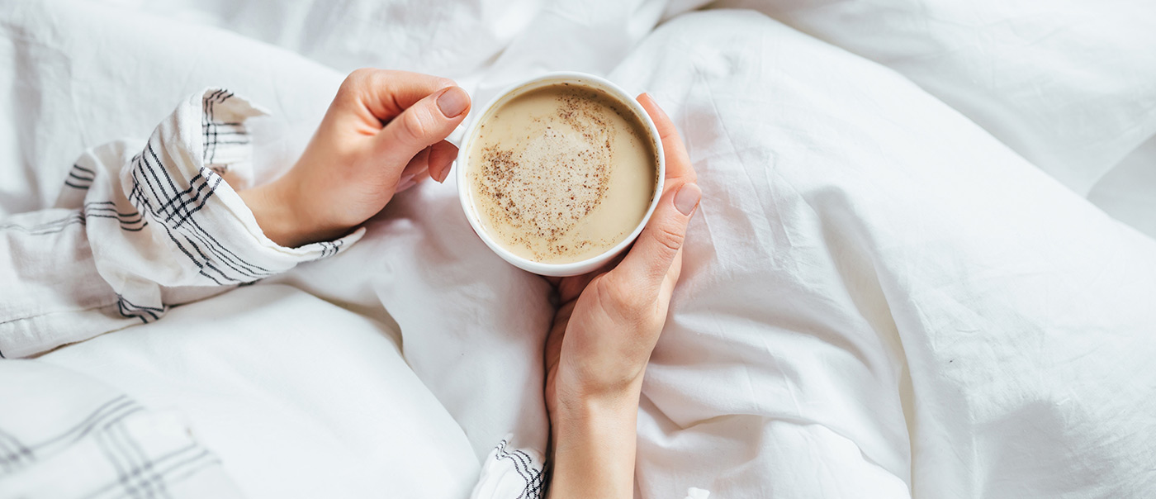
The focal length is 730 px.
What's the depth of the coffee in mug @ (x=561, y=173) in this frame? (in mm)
358 millimeters

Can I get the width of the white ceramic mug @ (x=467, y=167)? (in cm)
9.9 centimeters

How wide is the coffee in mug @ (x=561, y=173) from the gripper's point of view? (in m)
0.087 meters

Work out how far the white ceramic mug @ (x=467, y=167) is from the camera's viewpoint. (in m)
0.359 meters

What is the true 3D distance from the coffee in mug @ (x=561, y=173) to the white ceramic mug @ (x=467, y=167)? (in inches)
1.8 inches

